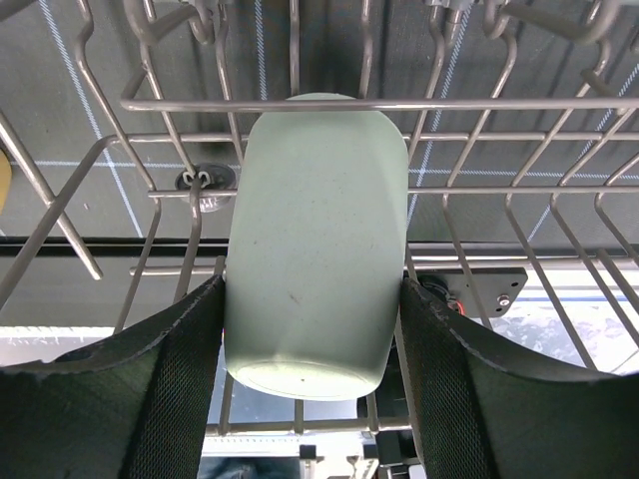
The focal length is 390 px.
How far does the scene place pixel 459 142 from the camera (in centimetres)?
24.9

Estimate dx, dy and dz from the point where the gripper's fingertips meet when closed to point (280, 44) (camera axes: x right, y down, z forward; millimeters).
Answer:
(-19, -120, 54)

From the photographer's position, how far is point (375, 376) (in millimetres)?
123

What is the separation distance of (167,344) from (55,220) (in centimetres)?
9.4

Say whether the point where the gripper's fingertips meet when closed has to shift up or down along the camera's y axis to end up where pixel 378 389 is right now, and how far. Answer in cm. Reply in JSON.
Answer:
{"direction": "down", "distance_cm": 8.3}

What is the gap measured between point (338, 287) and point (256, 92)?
14.9 cm

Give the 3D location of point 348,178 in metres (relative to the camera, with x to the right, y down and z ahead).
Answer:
(0.010, -0.021, 0.137)

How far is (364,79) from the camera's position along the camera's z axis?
0.160 m

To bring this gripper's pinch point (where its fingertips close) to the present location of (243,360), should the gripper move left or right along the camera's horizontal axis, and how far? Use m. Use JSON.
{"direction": "left", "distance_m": 0.021}

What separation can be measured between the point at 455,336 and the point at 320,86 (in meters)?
0.172

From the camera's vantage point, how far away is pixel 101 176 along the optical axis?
0.869ft

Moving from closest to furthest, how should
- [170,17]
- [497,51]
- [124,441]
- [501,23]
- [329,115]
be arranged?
[124,441] → [170,17] → [501,23] → [329,115] → [497,51]

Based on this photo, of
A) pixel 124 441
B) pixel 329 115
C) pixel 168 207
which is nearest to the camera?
pixel 124 441

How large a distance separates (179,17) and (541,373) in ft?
0.391

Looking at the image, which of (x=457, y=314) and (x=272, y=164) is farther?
(x=272, y=164)

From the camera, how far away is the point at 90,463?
0.064 meters

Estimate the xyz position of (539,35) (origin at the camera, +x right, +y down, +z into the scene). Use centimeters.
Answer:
(11.4, -10.7, 20.2)

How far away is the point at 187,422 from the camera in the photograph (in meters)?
0.102

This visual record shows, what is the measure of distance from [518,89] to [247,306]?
202 millimetres

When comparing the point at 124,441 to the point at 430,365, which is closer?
the point at 124,441

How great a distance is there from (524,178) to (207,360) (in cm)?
24.8

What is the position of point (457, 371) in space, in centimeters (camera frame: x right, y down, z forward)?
(3.0, 2.9, 8.6)

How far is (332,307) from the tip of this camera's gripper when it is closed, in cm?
3.3

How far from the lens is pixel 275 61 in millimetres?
210

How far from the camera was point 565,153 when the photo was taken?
25.6 centimetres

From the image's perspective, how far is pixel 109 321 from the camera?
0.390 metres
